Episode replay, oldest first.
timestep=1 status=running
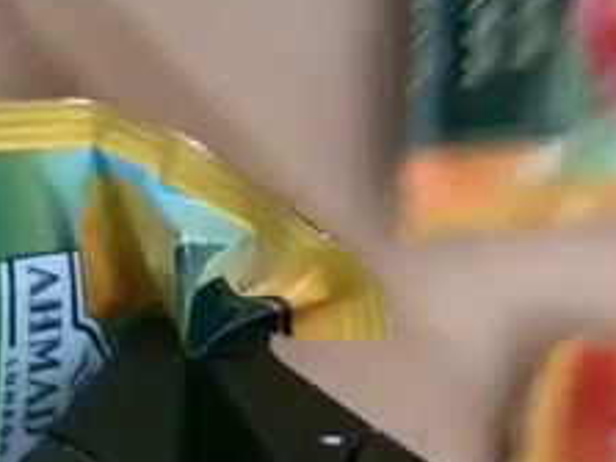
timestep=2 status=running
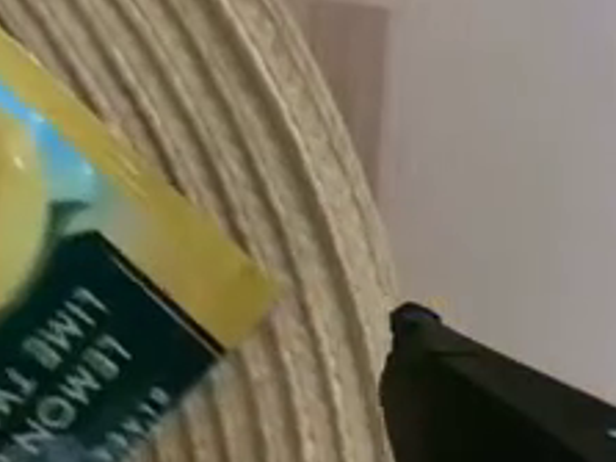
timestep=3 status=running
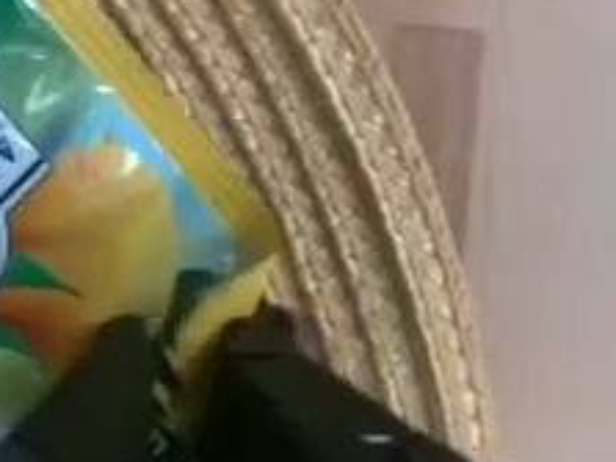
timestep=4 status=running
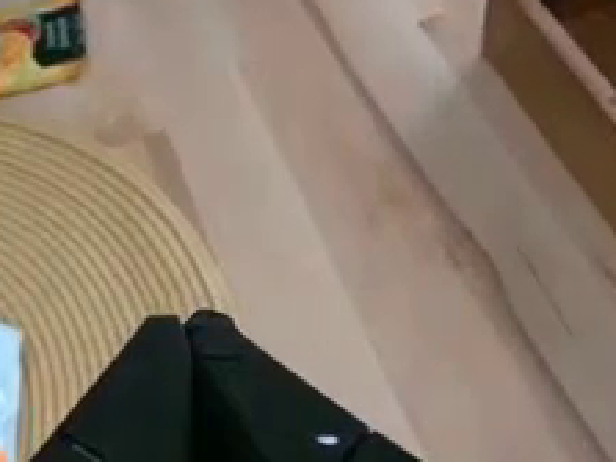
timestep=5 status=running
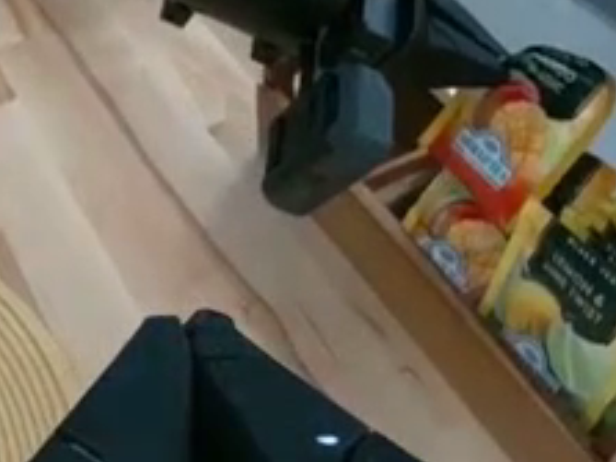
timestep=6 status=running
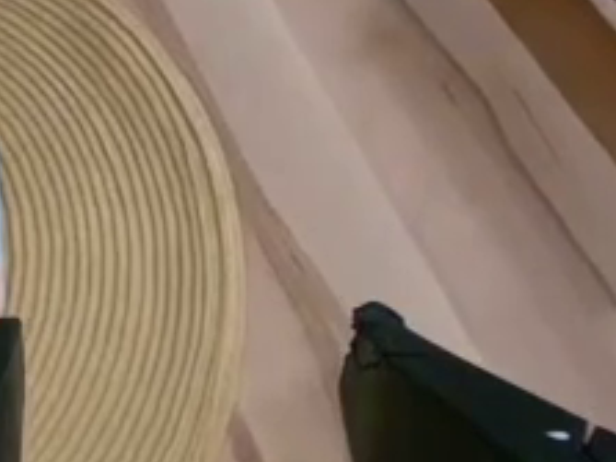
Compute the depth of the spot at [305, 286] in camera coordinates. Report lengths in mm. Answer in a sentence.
Seen from the camera, the spot at [305, 286] lies at a depth of 349mm.

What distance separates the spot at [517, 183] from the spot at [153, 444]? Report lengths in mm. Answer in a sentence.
The distance from the spot at [517, 183] to the spot at [153, 444] is 174mm.

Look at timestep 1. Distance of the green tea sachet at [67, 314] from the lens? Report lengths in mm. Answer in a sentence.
By my estimate, the green tea sachet at [67, 314] is 106mm from the camera.

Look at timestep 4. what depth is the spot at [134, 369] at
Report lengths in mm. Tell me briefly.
The spot at [134, 369] appears at a camera distance of 87mm.

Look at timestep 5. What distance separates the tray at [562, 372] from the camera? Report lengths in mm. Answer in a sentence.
The z-distance from the camera to the tray at [562, 372] is 365mm.

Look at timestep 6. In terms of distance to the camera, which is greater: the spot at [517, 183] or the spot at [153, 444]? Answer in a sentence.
Measured from the camera, the farther of the spot at [517, 183] and the spot at [153, 444] is the spot at [517, 183].

